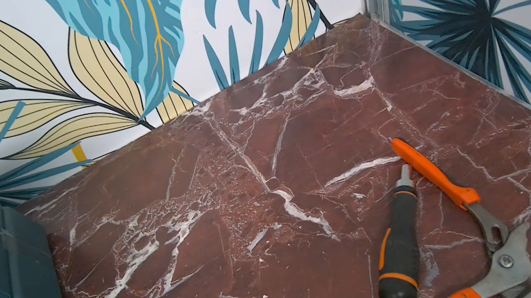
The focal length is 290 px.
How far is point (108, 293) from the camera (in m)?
0.389
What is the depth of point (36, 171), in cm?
59.7
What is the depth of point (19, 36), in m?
0.466
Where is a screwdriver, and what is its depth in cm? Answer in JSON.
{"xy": [399, 254], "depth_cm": 26.5}
